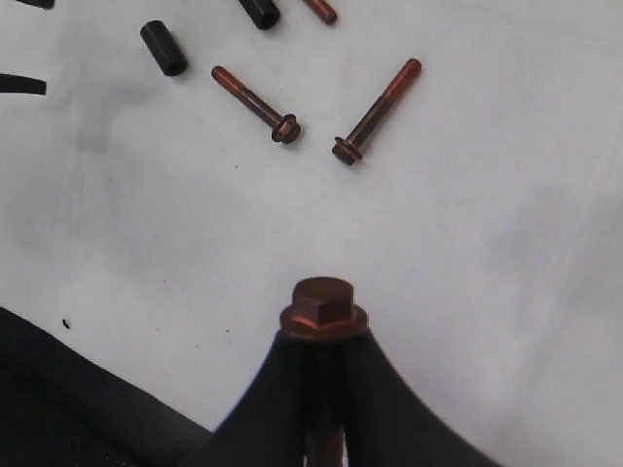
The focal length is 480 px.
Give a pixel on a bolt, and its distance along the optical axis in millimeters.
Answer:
(323, 309), 102 millimeters

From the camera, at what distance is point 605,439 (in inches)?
10.10

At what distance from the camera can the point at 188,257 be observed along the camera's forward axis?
31.9cm

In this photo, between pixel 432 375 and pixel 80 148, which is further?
pixel 80 148

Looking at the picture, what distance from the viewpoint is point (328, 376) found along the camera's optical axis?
0.339ft

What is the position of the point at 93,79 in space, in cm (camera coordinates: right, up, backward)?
(-16.1, 9.6, -34.7)

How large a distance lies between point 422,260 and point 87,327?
0.760ft

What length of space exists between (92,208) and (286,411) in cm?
30.3

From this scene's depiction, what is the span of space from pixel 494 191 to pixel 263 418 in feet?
0.767

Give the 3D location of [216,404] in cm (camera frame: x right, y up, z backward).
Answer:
(-6.5, -12.2, -30.6)

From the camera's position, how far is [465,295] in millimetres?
278

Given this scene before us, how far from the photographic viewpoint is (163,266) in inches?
12.71

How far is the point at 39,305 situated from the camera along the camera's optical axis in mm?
342

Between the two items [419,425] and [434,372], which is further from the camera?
[434,372]

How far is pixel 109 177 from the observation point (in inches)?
13.30

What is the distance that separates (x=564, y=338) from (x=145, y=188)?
276 mm

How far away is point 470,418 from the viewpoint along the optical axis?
10.73 inches

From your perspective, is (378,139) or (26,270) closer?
(378,139)
